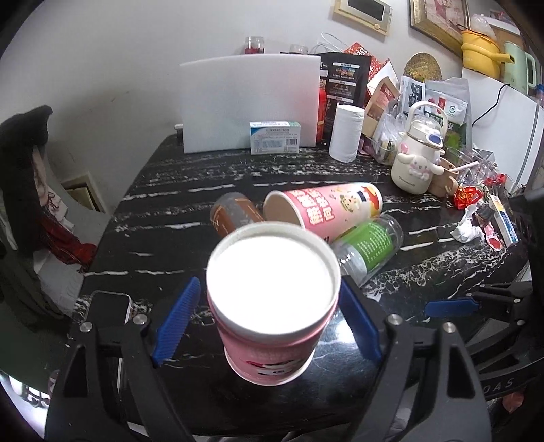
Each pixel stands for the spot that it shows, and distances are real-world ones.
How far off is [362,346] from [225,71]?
54.3 centimetres

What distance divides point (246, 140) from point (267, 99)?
0.12 m

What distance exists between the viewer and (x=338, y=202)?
230 mm

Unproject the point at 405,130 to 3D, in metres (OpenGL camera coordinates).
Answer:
(0.281, 0.179, -0.332)

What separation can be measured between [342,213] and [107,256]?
34.0 centimetres

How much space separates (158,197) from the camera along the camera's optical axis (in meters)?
0.36

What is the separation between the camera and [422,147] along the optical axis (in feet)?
1.00

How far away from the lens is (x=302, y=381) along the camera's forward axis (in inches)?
5.87

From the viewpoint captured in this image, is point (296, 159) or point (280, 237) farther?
point (296, 159)

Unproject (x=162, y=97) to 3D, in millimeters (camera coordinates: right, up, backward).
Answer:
(-367, 417, -569)

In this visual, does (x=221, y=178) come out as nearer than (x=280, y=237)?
No

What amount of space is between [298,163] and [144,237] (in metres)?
0.35

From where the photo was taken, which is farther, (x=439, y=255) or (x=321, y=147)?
(x=321, y=147)

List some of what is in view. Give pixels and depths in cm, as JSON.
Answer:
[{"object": "pink paper cup", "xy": [272, 299], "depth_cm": 7.9}, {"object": "phone", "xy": [107, 308], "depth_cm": 18.1}]

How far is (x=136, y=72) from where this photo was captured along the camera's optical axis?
48.6cm

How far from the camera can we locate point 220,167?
0.44 metres

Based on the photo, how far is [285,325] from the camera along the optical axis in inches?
2.77

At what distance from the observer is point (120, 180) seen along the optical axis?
2.413 ft
